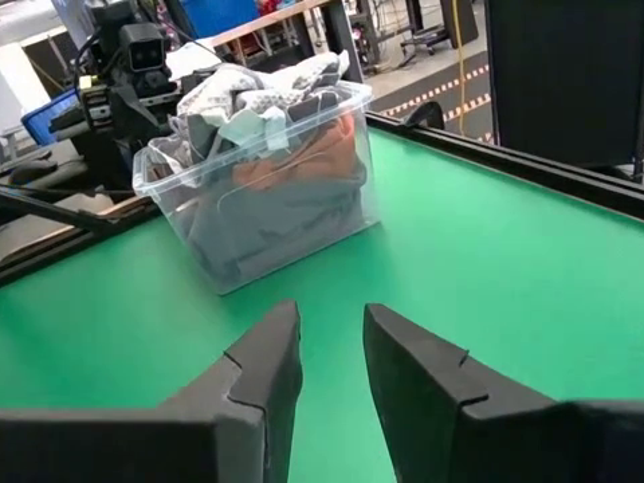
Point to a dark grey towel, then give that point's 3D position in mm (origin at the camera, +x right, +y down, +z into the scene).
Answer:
(263, 230), at (-66, -13, 477)

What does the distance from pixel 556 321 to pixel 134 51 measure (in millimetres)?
532

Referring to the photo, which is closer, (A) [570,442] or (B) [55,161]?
(A) [570,442]

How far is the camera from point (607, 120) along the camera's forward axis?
216.7 centimetres

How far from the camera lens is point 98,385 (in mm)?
408

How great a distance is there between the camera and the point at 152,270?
0.59m

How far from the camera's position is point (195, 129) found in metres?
0.40

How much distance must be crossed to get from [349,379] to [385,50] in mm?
5517

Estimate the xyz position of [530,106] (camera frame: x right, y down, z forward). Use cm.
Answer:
(102.2, -66.6, 222.6)

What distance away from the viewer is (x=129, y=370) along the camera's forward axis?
415mm

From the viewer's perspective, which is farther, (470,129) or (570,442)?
(470,129)

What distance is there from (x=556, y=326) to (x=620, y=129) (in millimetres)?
2307

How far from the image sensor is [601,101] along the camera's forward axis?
2121mm

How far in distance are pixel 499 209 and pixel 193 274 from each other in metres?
0.37

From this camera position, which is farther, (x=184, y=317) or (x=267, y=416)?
(x=184, y=317)

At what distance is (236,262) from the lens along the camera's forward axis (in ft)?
1.58

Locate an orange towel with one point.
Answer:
(305,153)

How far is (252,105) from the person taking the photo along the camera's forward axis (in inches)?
16.14

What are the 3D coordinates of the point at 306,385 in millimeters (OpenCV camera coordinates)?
(-13, 113, 339)
